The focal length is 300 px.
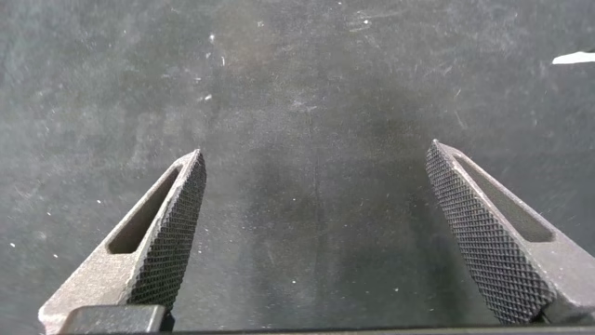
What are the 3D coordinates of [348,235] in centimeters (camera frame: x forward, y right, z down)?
(18.0, 3.4, 4.2)

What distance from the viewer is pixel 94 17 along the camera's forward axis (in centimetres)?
25.7

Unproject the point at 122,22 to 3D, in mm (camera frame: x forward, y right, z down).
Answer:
(252, -144, -122)

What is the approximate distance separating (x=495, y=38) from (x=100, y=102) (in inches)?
12.04

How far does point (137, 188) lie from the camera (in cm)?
19.7

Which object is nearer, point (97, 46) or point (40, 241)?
point (40, 241)

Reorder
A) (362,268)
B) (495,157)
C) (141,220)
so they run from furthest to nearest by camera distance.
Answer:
(495,157), (362,268), (141,220)

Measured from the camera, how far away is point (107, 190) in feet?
0.651

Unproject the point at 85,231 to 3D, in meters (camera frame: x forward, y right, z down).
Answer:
(0.189, -0.131, 0.041)

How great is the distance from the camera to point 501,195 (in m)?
0.087

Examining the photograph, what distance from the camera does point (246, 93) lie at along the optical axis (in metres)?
0.220

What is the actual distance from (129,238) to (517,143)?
0.229 metres

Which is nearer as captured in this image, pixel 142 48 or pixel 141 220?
pixel 141 220

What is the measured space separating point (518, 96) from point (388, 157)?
10.7 centimetres

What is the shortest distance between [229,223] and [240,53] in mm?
133

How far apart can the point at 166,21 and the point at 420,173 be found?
9.17 inches

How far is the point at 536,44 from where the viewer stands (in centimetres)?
22.6

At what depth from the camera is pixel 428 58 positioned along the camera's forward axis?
22.5 centimetres

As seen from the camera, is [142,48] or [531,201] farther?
[142,48]

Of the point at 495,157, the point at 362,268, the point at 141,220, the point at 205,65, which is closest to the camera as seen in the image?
the point at 141,220

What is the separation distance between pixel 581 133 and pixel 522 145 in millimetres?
41

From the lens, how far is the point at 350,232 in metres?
0.181

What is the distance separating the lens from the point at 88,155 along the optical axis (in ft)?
0.684
